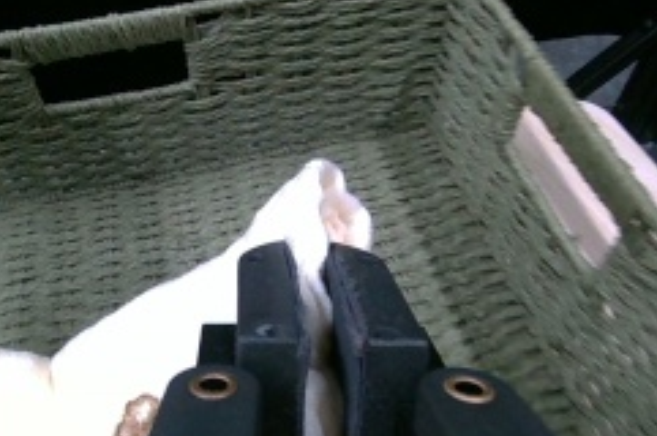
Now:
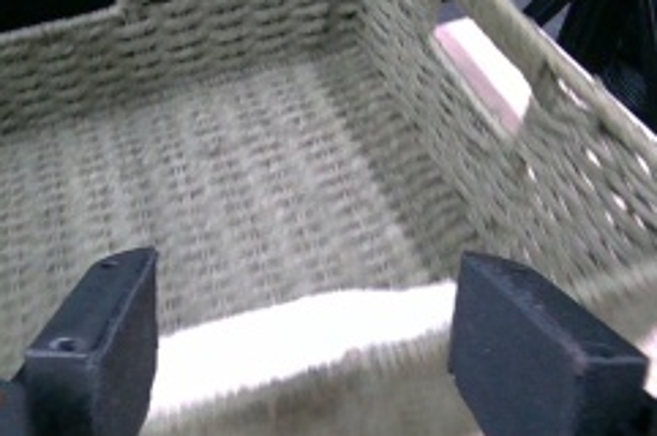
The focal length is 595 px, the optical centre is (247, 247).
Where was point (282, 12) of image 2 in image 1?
[353, 92]
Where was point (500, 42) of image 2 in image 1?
[588, 175]
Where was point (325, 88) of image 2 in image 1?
[389, 170]
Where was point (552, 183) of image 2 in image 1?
[632, 329]
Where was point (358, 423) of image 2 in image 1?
out of view
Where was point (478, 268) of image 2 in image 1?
on the gripper
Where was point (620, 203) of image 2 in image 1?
out of view
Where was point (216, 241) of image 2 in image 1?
hidden
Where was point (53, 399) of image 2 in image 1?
on the gripper
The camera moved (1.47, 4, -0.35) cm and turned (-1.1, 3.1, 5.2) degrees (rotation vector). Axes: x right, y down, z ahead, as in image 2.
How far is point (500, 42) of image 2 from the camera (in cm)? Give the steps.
Same point in image 1: (588, 175)
Lens distortion: small
Corrected for the turn = (588, 175) rotated by (1.1, -3.1, -5.2) degrees = (539, 137)
Shift in y = 137 - 42 = 95 px
Pixels from centre = 137 - 247 = -110 px
Depth = (focal length * move down - pixels from centre * move ahead) / shift = (595 * 4 - (-110) * (-0.35)) / 95 = (2380 - 38.5) / 95 = 2341.5 / 95 = 24.6 cm
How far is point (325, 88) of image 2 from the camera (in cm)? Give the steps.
Same point in image 1: (389, 170)
Lens distortion: small
Corrected for the turn = (389, 170) rotated by (1.1, -3.1, -5.2) degrees = (348, 148)
Shift in y = 148 - 88 = 60 px
Pixels from centre = 148 - 247 = -99 px
Depth = (focal length * move down - pixels from centre * move ahead) / shift = (595 * 4 - (-99) * (-0.35)) / 60 = (2380 - 34.65) / 60 = 2345.35 / 60 = 39.1 cm
